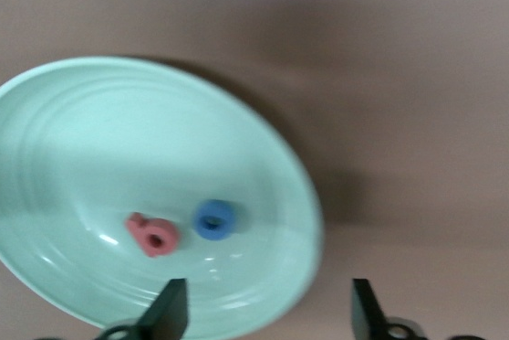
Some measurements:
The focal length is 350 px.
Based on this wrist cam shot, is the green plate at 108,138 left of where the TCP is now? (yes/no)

Yes

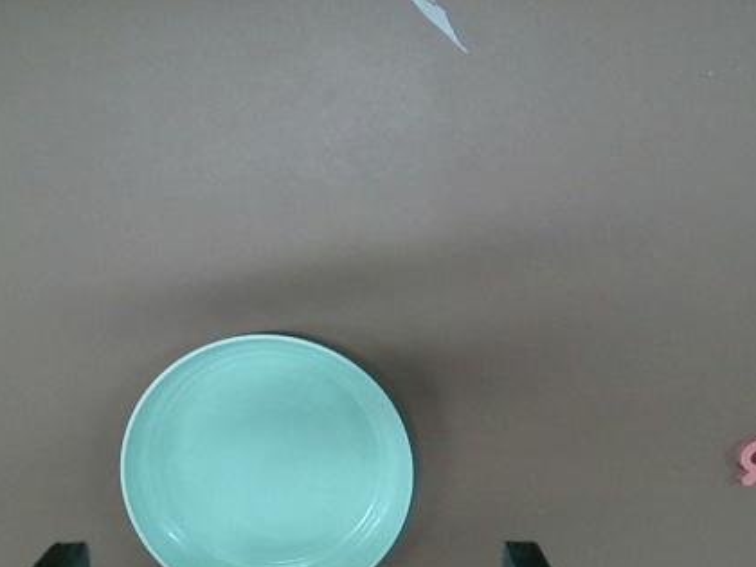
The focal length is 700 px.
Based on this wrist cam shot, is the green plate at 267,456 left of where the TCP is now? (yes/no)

Yes

